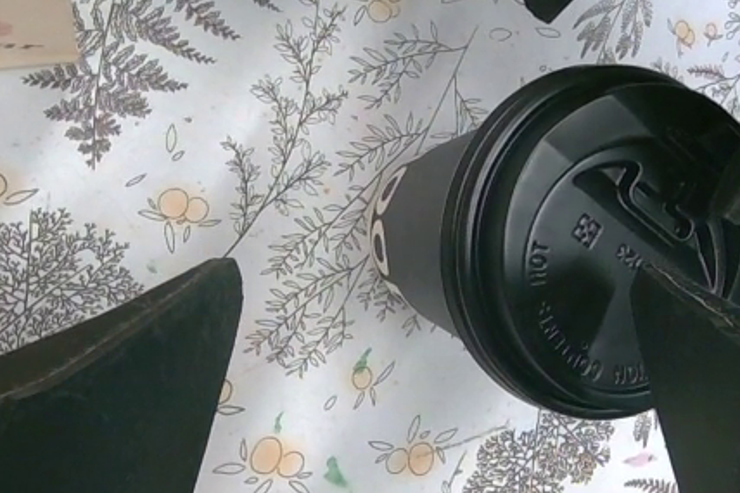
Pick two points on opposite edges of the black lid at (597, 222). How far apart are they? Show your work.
Physical span ≈ 8.3 cm
Edge pixels: (514, 389), (668, 80)
Span in the image = √((668 - 514)² + (389 - 80)²) = 345 px
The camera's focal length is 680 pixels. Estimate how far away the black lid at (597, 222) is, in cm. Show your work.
Depth = focal length × physical span / span in the image = 680 × 8.3 / 345 = 16.4 cm
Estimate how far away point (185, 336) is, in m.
0.119
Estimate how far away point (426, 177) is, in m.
0.201
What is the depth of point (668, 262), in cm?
16.7
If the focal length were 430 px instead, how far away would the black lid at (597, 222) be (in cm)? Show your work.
Depth = focal length × physical span / span in the image = 430 × 8.3 / 345 = 10.3 cm
